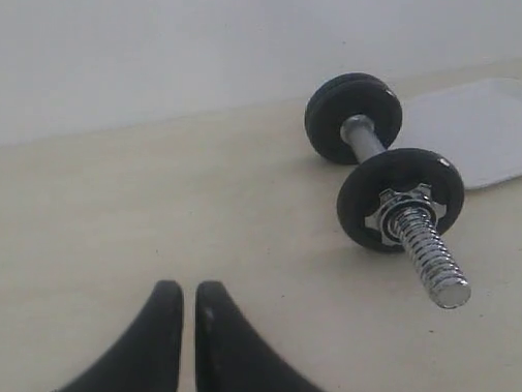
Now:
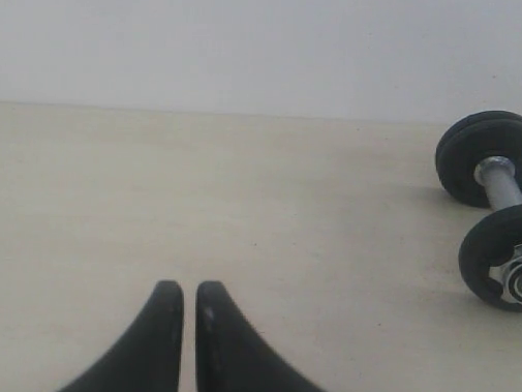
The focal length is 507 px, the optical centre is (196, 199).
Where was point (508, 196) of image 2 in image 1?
[370, 149]
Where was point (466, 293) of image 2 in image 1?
[352, 246]
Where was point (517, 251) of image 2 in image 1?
[383, 198]
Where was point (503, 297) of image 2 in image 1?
[383, 241]
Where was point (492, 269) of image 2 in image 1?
[366, 219]
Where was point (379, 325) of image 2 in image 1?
[281, 295]
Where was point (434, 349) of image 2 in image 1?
[333, 304]
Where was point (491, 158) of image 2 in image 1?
[351, 118]
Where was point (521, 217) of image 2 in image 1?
[380, 165]
